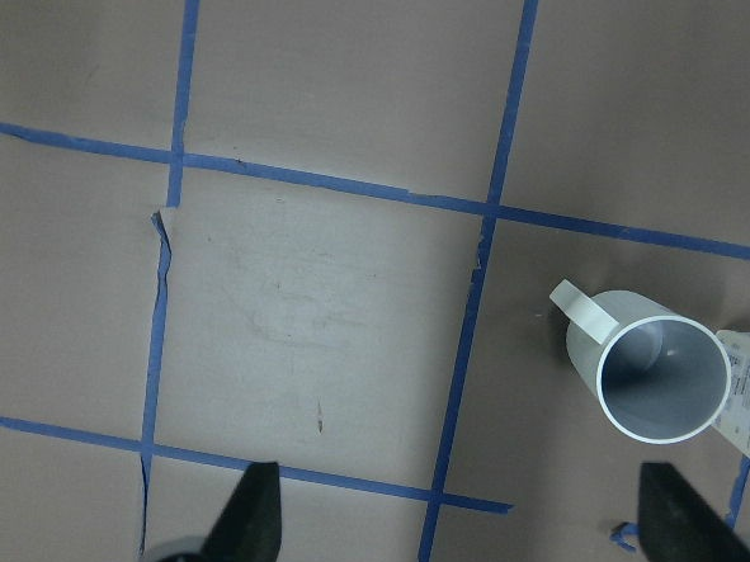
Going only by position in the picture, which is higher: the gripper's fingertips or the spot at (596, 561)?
the gripper's fingertips
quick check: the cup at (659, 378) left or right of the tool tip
right
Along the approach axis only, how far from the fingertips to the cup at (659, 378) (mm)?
275
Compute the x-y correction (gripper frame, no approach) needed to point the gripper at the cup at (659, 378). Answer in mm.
right 171, down 58
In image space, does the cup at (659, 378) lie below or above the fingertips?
above
